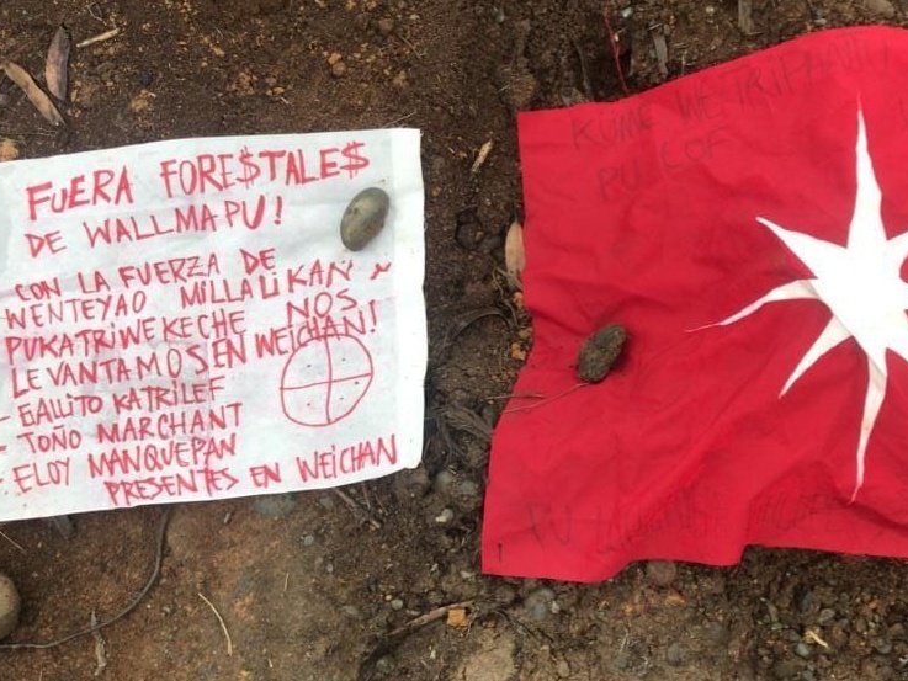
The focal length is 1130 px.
**Now find how far the red flag @ [854, 320] is from the white cloth banner @ [201, 323].**
102 cm

